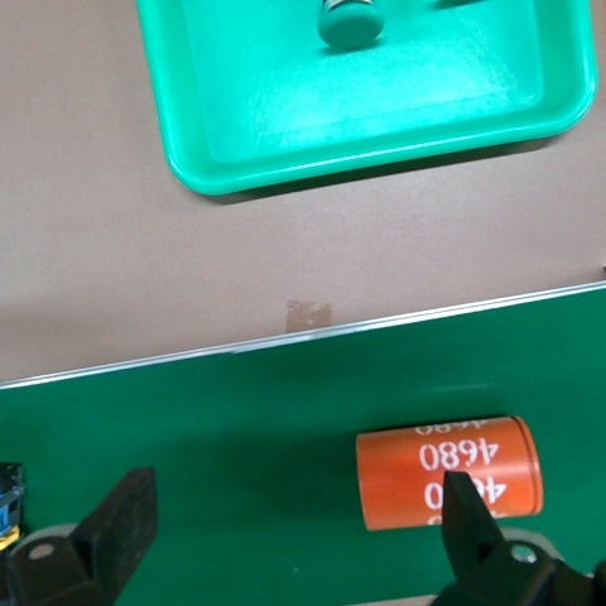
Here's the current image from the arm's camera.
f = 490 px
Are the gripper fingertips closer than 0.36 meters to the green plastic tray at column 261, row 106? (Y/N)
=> Y.
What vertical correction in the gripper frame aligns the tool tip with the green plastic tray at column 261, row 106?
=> Up by 17 centimeters.
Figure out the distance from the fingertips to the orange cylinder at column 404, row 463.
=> About 8 centimeters.
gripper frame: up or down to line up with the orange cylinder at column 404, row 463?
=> Down.
